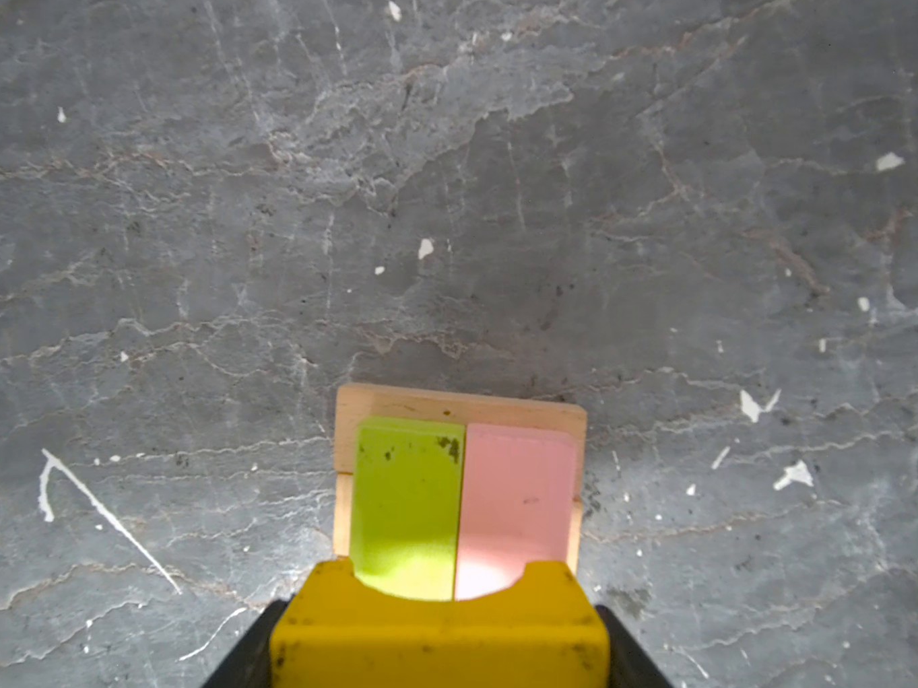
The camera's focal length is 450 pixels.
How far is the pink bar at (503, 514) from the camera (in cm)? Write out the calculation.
True size: about 2.8 cm
Edge pixels: (461, 511), (569, 519)
Apparent size = sqrt((569 - 461)^2 + (519 - 511)^2) = 108 px
Depth = focal length * true size / apparent size = 450 * 2.8 / 108 = 11.7 cm
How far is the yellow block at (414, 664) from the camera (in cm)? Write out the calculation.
True size: about 5.7 cm
Edge pixels: (273, 664), (608, 664)
Apparent size = 608 - 273 = 335 px
Depth = focal length * true size / apparent size = 450 * 5.7 / 335 = 7.7 cm
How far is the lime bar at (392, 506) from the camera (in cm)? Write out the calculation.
True size: about 2.9 cm
Edge pixels: (353, 504), (459, 512)
Apparent size = sqrt((459 - 353)^2 + (512 - 504)^2) = 106 px
Depth = focal length * true size / apparent size = 450 * 2.9 / 106 = 12.3 cm
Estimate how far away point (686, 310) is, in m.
0.14
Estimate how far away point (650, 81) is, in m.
0.14
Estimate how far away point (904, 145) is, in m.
0.13
